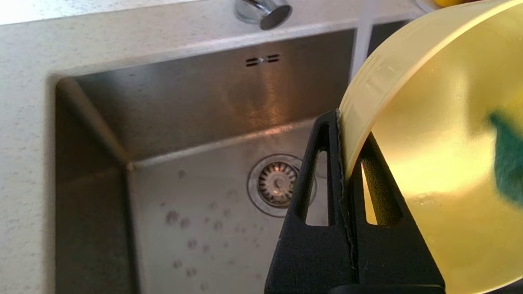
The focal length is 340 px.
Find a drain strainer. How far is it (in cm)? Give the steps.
Position in the image: (273, 176)
Edge pixels: (263, 211), (279, 154)
Span in the image = sqrt((279 - 263)^2 + (211 - 154)^2) = 59 px
Real span: about 9.9 cm
Distance from the camera = focal length * real span / span in the image = 340 * 9.9 / 59 = 57.1 cm
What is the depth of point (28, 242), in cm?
27.7
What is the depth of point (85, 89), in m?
0.400
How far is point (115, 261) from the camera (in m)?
0.403
